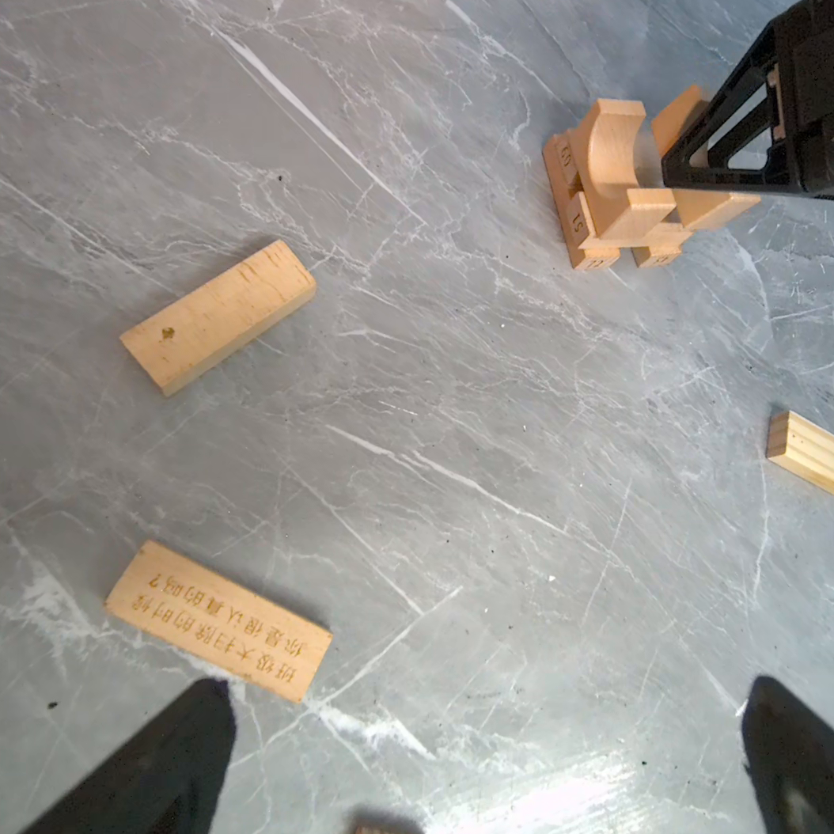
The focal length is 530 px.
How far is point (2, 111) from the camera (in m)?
0.222
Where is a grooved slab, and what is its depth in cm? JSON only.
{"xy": [805, 448], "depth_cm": 32.2}
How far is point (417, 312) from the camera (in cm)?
26.8
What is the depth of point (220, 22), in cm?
26.9
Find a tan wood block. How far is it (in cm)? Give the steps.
Position in the image: (172, 597)
Opposite edges: (123, 573), (315, 672)
Span in the image = sqrt((315 - 123)^2 + (672 - 573)^2) = 216 px
True span ≈ 7.5 cm
Distance from the camera = focal length * true span / span in the image = 530 * 7.5 / 216 = 18.4 cm
